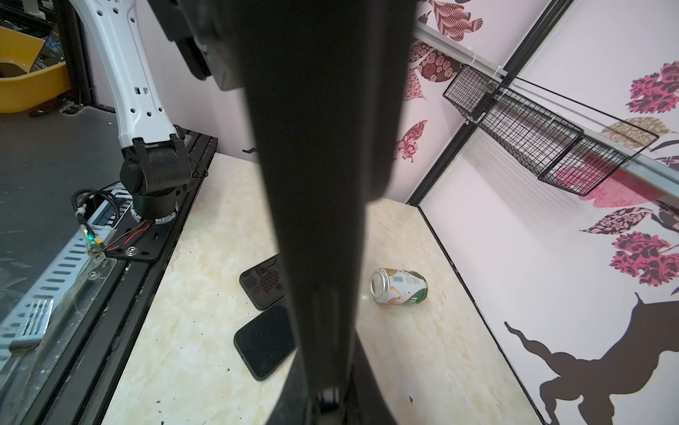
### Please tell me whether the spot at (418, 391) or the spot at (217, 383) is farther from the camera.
It would be the spot at (418, 391).

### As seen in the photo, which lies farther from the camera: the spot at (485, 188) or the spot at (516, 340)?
The spot at (485, 188).

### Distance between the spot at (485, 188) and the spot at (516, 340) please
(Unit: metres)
I'd say 0.373 meters.

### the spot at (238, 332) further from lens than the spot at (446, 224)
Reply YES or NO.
NO

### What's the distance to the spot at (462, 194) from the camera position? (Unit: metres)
0.776 meters from the camera.

